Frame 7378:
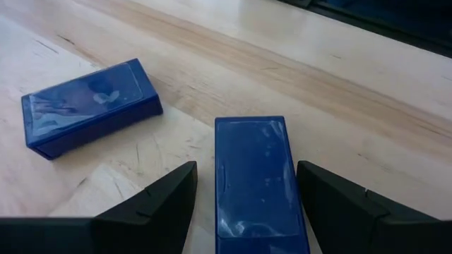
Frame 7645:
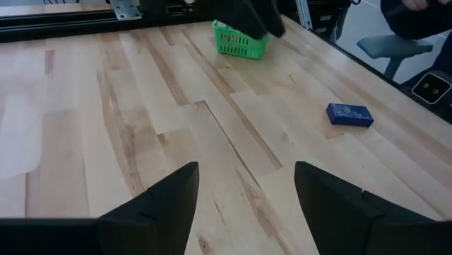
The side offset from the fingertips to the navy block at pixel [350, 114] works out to 18 cm right.
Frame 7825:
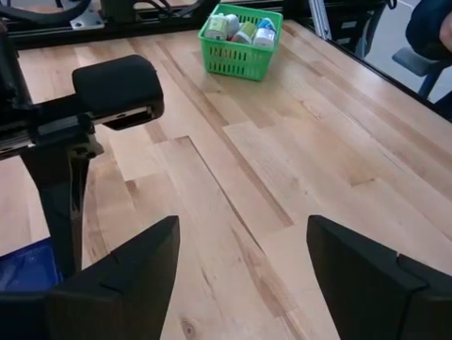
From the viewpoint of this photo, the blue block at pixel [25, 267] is 15 cm away.
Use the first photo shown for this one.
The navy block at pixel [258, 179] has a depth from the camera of 9 cm.
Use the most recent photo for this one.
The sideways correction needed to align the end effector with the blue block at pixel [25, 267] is 11 cm left.
